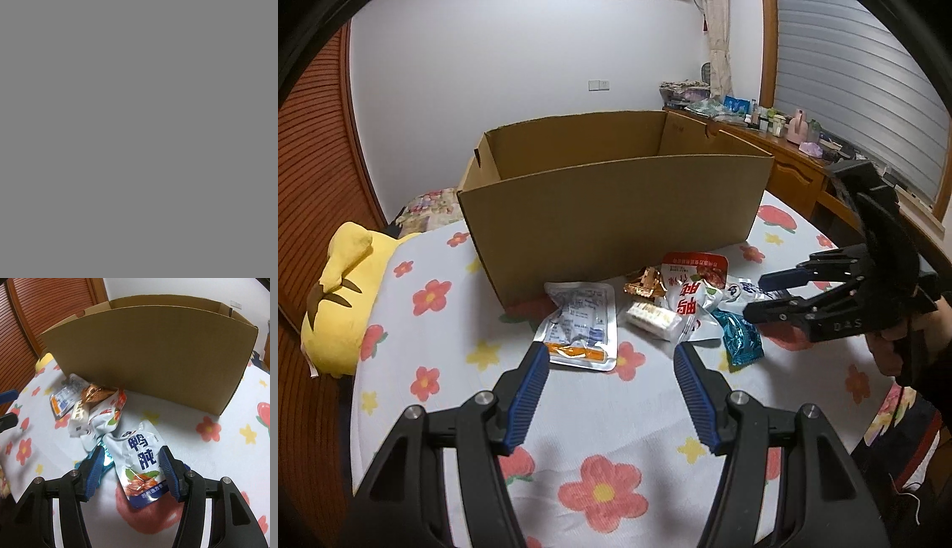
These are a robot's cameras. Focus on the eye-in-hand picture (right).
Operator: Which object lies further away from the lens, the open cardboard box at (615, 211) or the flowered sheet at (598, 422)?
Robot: It would be the open cardboard box.
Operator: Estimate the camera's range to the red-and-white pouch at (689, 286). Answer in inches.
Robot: Depth: 9.0 in.
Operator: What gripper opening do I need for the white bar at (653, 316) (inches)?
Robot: Close to 0.9 in.
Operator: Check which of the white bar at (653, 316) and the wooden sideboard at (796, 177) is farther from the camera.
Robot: The wooden sideboard.
